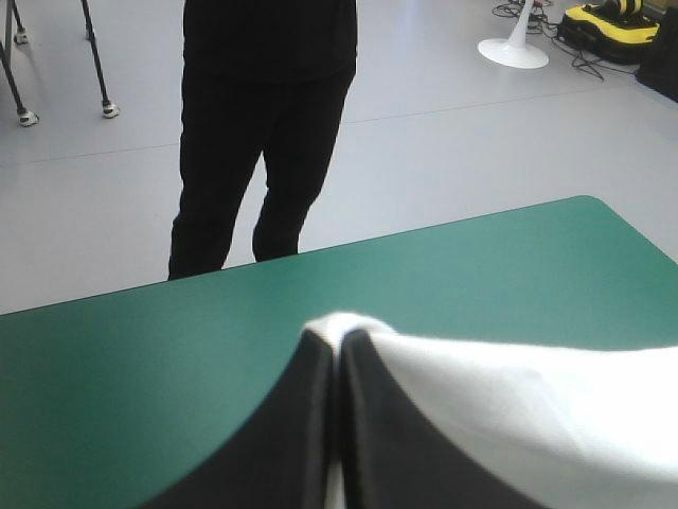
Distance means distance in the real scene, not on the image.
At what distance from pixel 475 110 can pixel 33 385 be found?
2.547m

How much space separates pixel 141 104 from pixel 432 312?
2.379 m

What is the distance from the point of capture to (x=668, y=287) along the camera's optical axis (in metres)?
0.802

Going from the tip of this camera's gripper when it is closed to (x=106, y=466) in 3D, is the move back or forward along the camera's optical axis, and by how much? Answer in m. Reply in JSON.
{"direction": "forward", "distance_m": 0.415}

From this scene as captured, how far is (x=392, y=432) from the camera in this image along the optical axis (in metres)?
0.076

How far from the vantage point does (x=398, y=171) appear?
229.2 centimetres

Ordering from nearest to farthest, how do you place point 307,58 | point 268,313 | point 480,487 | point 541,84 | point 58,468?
point 480,487
point 58,468
point 268,313
point 307,58
point 541,84

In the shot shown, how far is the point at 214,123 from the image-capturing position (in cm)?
108.9

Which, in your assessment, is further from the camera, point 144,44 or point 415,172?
point 144,44

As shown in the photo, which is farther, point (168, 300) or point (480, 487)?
point (168, 300)

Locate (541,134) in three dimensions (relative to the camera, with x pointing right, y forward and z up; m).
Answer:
(1.035, 2.636, 0.472)

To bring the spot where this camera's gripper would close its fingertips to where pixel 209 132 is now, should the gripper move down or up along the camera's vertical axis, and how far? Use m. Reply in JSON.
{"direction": "up", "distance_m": 0.235}

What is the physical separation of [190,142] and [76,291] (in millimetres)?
883

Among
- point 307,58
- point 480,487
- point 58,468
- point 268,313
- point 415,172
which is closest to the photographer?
point 480,487

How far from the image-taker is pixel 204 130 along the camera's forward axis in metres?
1.107

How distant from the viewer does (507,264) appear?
812 millimetres

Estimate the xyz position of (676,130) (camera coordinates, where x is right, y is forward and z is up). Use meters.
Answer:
(1.791, 2.776, 0.512)

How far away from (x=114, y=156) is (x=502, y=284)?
6.620ft

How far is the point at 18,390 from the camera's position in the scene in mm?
588

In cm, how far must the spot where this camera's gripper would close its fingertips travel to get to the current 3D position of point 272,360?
54.7

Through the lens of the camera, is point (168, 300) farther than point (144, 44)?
No

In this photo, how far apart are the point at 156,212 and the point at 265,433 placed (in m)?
2.112

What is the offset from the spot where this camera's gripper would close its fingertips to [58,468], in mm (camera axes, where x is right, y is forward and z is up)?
(-277, 409, -208)

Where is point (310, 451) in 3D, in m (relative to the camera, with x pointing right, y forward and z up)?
(-0.003, 0.071, -0.030)

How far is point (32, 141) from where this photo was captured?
2368 millimetres

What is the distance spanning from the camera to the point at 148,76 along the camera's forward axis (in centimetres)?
291.6

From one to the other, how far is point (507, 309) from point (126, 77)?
2.716 meters
